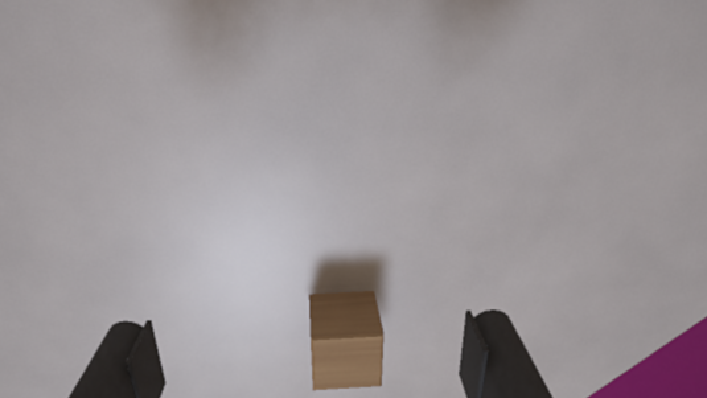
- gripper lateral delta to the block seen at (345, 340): 0.5 inches to the right
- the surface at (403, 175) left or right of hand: Right
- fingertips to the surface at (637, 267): 7.6 inches
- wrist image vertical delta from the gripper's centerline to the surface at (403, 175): 0.3 inches up
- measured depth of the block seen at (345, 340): 8.1 inches
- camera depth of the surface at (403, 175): 8.1 inches
